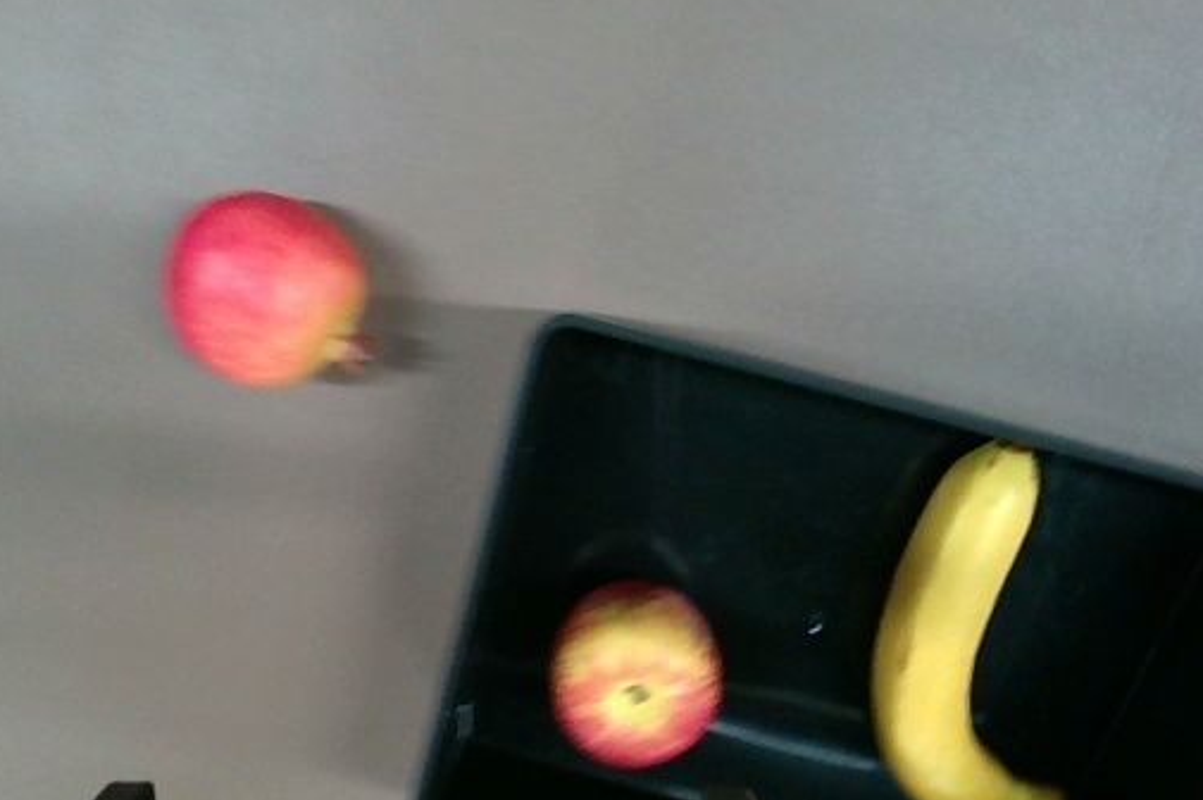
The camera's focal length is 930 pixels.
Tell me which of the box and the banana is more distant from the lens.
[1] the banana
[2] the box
2
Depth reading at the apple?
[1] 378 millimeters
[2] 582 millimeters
1
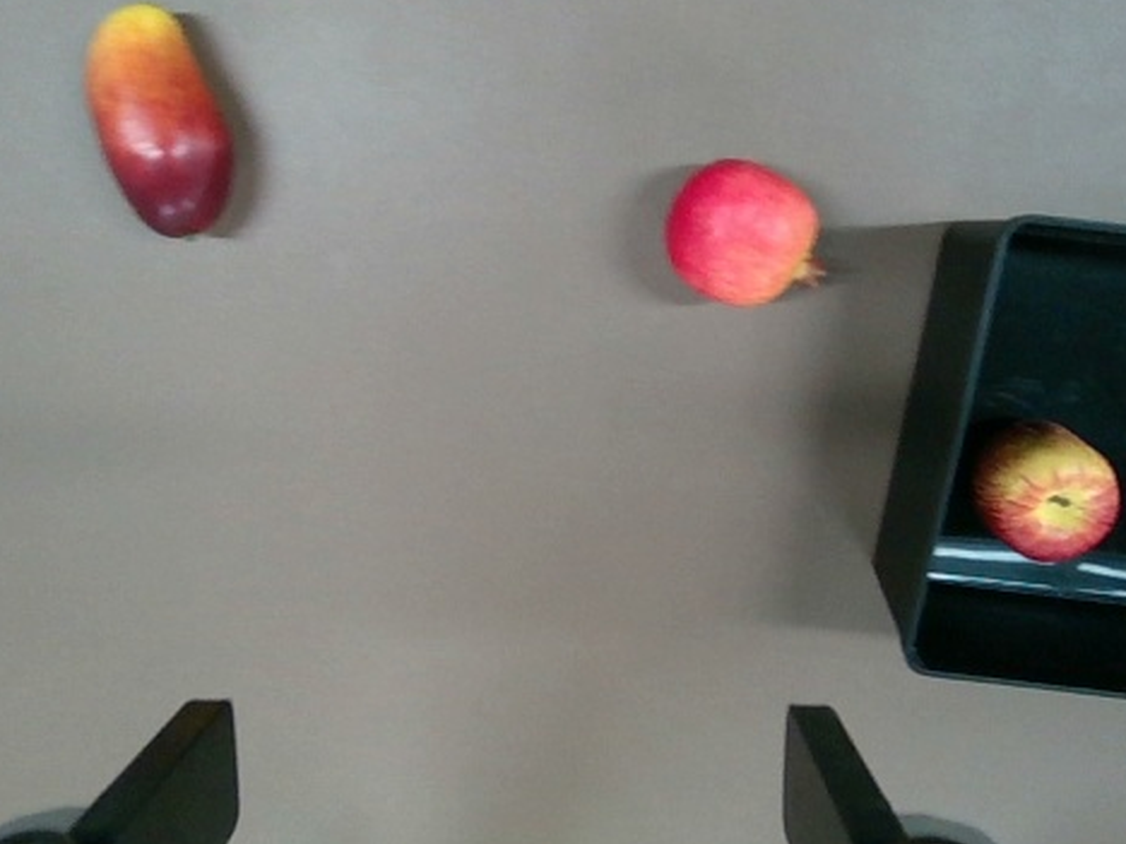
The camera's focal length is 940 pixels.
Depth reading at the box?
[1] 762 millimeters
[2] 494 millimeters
2
